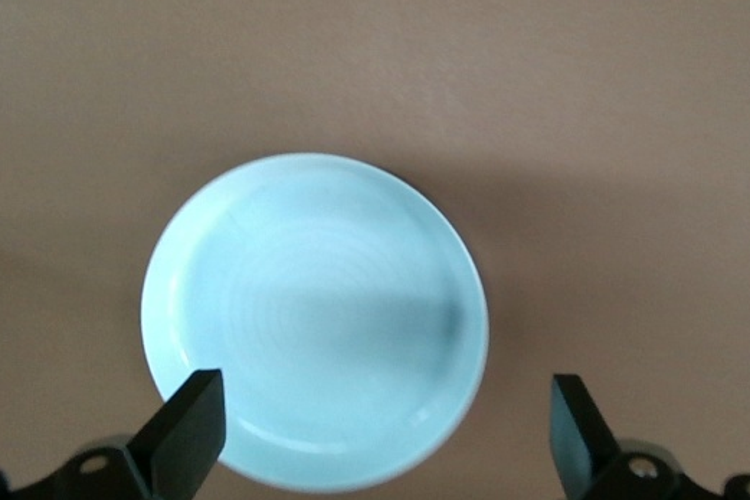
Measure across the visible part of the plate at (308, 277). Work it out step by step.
Real size ≈ 18.8 cm
Opposite edges: (199, 192), (434, 450)
Size in pixels = √((434 - 199)² + (450 - 192)²) = 349 px
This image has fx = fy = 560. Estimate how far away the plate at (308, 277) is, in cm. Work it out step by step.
Distance = focal length · real size / size in pixels = 560 · 18.8 / 349 = 30.2 cm
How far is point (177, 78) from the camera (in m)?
0.300
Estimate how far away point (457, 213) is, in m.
0.303
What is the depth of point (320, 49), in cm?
29.6
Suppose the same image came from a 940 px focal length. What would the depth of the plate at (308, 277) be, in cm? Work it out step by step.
Distance = focal length · real size / size in pixels = 940 · 18.8 / 349 = 50.6 cm
